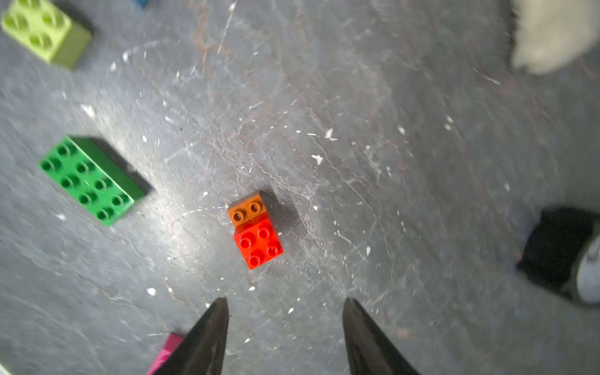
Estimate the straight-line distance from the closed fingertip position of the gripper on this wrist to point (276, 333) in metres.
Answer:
0.173

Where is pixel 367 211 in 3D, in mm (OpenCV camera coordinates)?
(84, 23, 222)

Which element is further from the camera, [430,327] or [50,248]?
[430,327]

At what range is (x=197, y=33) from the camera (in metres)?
0.172

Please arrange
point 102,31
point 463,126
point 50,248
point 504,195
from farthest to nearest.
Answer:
point 504,195
point 463,126
point 50,248
point 102,31

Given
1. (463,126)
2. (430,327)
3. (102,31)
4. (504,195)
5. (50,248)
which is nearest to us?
(102,31)

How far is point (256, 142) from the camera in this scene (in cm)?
19.4

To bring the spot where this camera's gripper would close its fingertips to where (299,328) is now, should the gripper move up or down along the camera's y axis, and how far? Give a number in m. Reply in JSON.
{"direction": "down", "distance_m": 0.098}

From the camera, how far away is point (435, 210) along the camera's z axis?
0.765ft

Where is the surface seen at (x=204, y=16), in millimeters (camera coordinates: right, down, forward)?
(-68, -130, 170)

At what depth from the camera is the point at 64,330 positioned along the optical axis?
0.202m

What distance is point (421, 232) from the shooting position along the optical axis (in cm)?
23.6

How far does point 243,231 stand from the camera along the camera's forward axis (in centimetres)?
16.8

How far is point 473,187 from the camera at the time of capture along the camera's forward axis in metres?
0.234

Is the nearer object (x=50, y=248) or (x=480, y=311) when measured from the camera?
(x=50, y=248)

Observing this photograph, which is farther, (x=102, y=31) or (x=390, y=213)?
(x=390, y=213)

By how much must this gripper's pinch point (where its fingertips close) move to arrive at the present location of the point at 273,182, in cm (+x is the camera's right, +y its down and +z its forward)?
(-1.5, -5.6, 10.8)

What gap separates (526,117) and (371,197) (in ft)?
0.619

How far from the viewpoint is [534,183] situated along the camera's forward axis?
244 mm

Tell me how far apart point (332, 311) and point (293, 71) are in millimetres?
238

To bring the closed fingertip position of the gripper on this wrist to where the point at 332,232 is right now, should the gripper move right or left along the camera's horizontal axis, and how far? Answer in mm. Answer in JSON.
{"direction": "right", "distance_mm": 45}

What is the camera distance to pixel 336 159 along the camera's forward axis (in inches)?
8.16

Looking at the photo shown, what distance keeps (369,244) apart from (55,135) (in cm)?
30.1

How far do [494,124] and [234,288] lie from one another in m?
0.319

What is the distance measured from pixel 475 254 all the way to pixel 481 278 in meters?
0.035

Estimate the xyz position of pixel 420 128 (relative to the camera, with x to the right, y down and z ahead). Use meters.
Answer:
(0.134, -0.056, 0.213)

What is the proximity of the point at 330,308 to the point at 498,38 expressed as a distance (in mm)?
311
